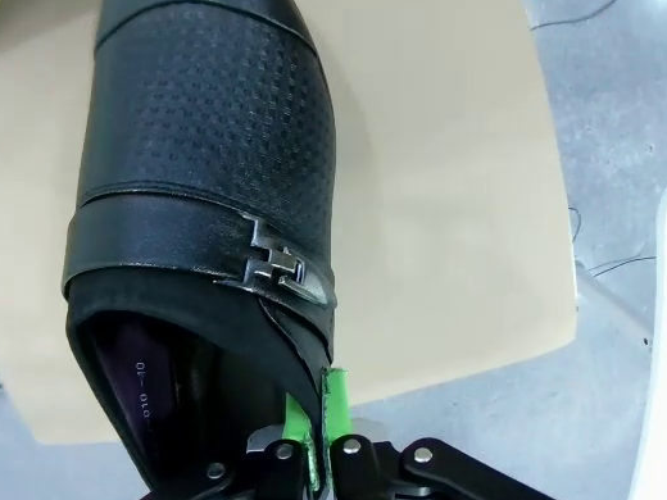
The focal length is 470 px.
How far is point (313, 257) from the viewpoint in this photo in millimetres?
120

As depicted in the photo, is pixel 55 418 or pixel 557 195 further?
pixel 55 418

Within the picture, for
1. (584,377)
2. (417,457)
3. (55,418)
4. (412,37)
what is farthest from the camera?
(584,377)

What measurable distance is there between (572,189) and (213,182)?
3.967 feet

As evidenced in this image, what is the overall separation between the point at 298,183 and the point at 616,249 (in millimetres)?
1290

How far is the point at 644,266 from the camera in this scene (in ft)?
3.734

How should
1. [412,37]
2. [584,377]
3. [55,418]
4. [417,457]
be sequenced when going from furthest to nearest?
[584,377] → [55,418] → [412,37] → [417,457]

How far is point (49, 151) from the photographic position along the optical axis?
0.371m

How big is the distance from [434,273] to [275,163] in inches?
9.91

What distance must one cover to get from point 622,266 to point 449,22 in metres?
1.151

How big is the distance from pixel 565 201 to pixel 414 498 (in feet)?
0.929

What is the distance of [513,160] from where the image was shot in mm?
311

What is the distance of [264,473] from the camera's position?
9.1 cm

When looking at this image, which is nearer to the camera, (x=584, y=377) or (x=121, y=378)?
(x=121, y=378)

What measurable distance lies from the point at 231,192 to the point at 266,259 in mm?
18

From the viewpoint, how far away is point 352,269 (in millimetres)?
359

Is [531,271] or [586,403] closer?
[531,271]

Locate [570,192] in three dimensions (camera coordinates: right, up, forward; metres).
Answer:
(0.622, 0.148, 1.118)

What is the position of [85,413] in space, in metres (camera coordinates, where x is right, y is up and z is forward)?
(-0.286, -0.191, 0.468)

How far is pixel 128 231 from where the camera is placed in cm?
9.8

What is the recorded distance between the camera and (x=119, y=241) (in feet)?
0.318

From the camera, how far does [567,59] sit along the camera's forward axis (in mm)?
1010

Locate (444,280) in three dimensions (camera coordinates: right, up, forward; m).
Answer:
(0.084, -0.023, 0.348)
